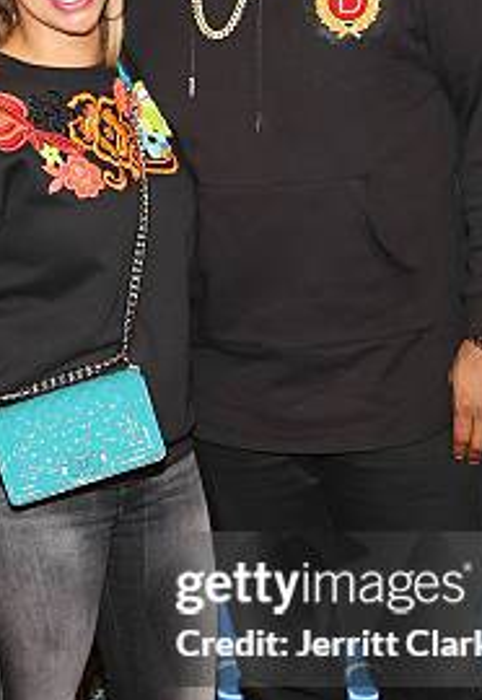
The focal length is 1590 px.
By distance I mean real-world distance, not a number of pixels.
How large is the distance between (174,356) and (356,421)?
0.30 metres

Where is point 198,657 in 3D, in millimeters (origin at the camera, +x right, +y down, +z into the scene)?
(-58, 420, 2170)

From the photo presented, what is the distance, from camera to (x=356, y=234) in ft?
7.15

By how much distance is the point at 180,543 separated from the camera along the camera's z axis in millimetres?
2111

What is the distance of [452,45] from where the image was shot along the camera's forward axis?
217 cm

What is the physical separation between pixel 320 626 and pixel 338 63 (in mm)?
846

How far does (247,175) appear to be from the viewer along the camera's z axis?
217cm

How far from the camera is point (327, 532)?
7.79ft

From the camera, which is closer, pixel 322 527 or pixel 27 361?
pixel 27 361

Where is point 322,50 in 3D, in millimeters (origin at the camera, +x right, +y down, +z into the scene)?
(111, -408, 2158)

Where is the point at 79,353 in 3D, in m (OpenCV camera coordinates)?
(-0.20, 0.00, 1.96)

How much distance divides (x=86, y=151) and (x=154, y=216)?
0.13 metres

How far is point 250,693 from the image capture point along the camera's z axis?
8.06ft

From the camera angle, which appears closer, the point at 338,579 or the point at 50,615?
the point at 50,615

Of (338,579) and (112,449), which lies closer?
(112,449)

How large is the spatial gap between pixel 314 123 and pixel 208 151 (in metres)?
0.15

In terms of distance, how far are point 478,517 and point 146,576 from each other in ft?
1.66

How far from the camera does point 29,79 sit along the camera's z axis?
1950 mm

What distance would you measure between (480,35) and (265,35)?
0.29 m

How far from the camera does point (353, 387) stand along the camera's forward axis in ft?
7.22

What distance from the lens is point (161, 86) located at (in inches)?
87.3
